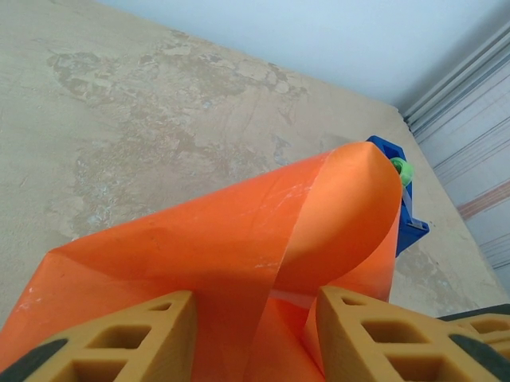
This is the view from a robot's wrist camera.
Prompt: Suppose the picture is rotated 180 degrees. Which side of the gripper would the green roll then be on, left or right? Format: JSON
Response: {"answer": "left"}

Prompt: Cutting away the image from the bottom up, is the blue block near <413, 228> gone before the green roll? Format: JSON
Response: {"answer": "yes"}

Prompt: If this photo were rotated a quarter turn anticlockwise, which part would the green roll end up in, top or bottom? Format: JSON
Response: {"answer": "top"}

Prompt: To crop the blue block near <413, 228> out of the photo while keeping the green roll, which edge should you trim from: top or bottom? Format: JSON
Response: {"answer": "bottom"}

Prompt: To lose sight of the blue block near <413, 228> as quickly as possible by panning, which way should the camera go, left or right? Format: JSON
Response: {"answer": "left"}

